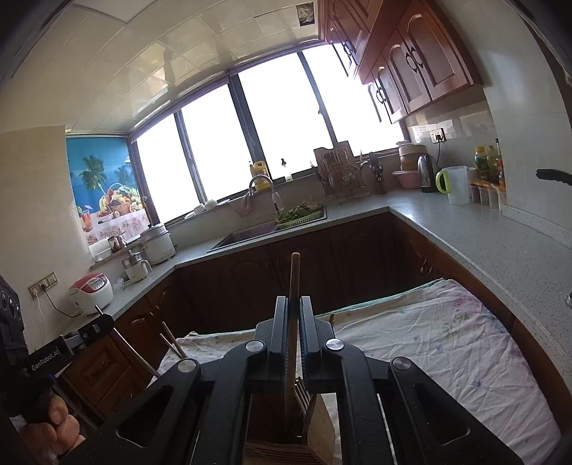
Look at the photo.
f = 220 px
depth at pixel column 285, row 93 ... 159.6 cm
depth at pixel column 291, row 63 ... 147.9 cm
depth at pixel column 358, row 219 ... 112.5 cm
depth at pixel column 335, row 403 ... 27.7 cm
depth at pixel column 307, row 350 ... 7.8 cm
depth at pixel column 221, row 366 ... 6.7 cm
